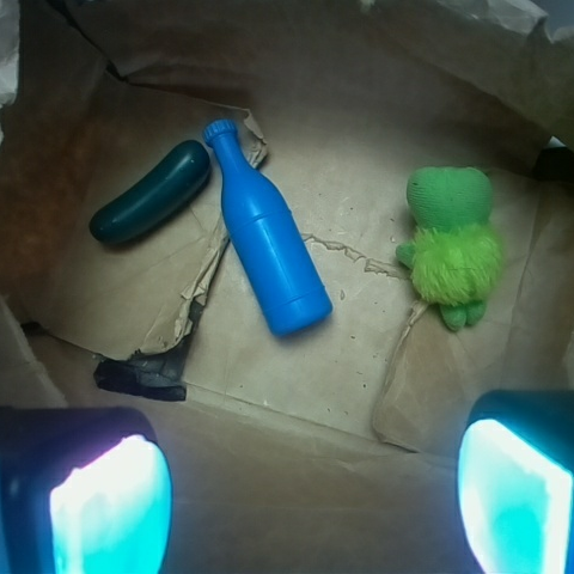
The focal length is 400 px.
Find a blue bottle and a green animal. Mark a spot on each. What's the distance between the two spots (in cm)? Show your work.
Blue bottle: at (267, 239), depth ≈ 18.6 cm
Green animal: at (456, 260), depth ≈ 16.9 cm
Difference across the image ≈ 8.3 cm
Depth difference = 18.6 - 16.9 = 1.7 cm
Total distance = sqrt(difference across the image^2 + depth difference^2) = sqrt(8.3^2 + 1.7^2) = 8.5 cm
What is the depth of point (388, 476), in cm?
18.9
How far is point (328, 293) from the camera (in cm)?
21.0
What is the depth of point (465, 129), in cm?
20.3
